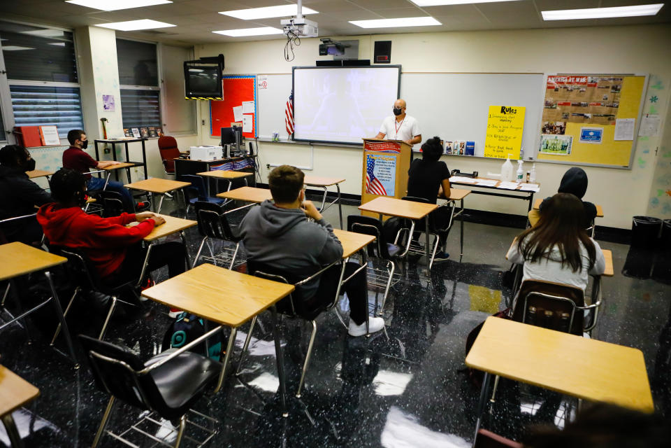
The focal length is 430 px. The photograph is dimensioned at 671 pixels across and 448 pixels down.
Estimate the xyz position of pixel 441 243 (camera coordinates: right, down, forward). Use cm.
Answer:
(121, 22, 489)

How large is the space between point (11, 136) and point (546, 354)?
7.21 metres

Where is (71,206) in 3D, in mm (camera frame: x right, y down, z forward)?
(-1611, -109, 2623)

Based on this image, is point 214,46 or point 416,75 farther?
point 214,46

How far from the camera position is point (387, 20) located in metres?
5.66

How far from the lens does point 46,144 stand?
20.8ft

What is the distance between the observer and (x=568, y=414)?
2318mm

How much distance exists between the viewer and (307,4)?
4.85 meters

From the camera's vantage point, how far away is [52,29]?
21.1 feet

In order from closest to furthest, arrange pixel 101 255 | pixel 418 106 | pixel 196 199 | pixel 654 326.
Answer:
pixel 101 255
pixel 654 326
pixel 196 199
pixel 418 106

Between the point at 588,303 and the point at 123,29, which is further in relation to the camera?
the point at 123,29

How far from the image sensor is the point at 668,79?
5172 millimetres

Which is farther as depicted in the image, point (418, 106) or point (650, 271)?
point (418, 106)

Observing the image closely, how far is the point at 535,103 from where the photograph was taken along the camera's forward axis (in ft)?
19.1

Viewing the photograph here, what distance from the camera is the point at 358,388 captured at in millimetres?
2475

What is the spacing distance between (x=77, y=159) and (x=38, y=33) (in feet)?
8.58

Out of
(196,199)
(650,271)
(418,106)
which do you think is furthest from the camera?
(418,106)

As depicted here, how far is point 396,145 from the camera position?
5.33m

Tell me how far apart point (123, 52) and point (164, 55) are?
0.79 metres

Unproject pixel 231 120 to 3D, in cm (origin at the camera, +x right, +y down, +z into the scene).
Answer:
(-202, -201, 838)

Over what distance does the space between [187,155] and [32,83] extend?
2.35 metres

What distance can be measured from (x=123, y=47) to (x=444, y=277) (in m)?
6.80

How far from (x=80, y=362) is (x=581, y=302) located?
113 inches
